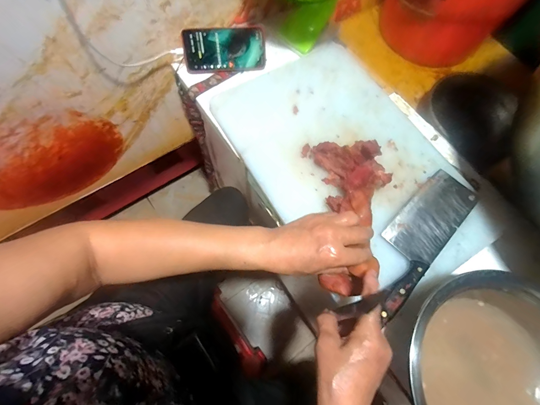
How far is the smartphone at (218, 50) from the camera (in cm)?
55.1
